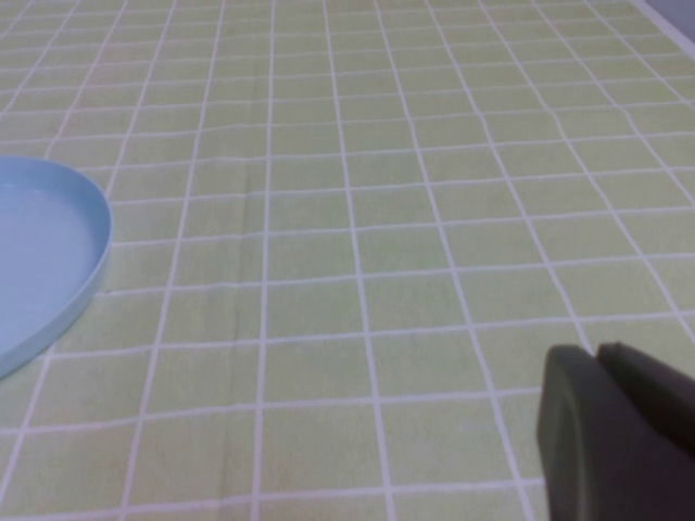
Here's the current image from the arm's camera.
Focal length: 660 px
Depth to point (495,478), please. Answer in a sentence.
The estimated depth of point (495,478) from the camera is 0.262 meters.
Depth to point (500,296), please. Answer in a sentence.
The estimated depth of point (500,296) from the camera is 0.340 meters.
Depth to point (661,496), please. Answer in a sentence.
The estimated depth of point (661,496) from the camera is 0.073 meters.
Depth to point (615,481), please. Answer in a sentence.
The estimated depth of point (615,481) from the camera is 0.076 meters.
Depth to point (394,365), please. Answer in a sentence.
The estimated depth of point (394,365) from the camera is 0.307 meters.
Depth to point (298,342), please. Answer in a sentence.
The estimated depth of point (298,342) from the camera is 0.319 meters.
